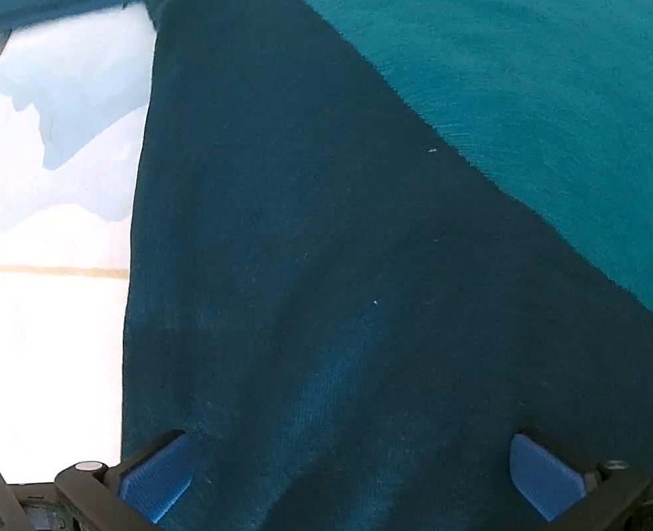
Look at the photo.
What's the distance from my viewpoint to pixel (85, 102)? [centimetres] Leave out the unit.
23.2

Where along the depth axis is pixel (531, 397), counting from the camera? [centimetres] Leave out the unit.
14.7

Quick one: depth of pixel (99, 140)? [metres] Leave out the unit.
0.219

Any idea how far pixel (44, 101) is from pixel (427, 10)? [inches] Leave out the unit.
8.4

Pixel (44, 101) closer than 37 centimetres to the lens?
Yes.

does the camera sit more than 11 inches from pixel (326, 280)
No.

